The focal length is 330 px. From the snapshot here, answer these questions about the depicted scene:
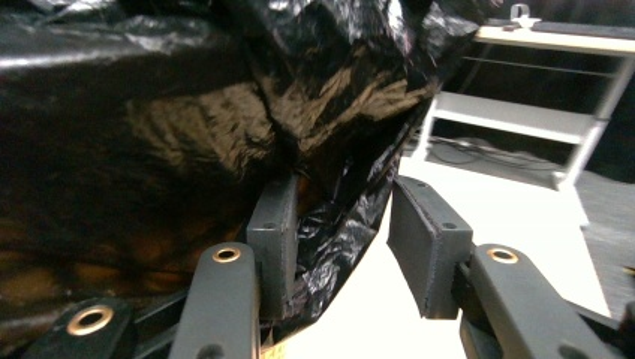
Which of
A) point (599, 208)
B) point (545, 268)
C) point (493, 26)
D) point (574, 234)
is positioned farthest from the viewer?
point (599, 208)

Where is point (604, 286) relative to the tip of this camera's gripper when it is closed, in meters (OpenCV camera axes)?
(0.971, 0.353, 0.986)

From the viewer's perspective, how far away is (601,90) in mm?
1451

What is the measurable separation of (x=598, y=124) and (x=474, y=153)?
57.1cm

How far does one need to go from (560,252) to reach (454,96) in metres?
1.50

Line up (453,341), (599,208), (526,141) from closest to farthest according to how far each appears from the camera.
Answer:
(453,341) < (599,208) < (526,141)

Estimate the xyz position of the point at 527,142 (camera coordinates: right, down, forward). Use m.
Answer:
(1.199, -0.214, 1.827)

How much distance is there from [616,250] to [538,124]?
634 mm

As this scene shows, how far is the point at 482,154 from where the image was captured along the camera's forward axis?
186.5 centimetres

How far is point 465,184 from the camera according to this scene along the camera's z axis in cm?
48.9

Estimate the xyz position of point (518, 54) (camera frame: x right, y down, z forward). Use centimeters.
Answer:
(98.7, -61.4, 156.9)

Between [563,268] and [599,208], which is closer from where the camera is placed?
[563,268]

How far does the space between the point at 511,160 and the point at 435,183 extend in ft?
5.31

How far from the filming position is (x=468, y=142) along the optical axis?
1991mm

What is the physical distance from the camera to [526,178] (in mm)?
1661

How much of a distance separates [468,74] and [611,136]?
0.75 metres

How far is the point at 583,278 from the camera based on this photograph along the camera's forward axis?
33.8cm

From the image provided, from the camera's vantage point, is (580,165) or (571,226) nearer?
(571,226)

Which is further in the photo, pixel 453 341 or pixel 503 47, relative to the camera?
pixel 503 47

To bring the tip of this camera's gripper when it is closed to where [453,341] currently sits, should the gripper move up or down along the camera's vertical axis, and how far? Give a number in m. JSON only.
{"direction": "down", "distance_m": 0.131}

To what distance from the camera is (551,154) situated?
1775 millimetres

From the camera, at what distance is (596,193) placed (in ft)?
5.14

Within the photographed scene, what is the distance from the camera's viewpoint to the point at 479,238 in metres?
0.39

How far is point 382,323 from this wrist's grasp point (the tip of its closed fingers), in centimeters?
22.2

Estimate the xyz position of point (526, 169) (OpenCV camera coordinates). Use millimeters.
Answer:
(1131, -58, 1737)

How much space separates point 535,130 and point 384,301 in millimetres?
1646
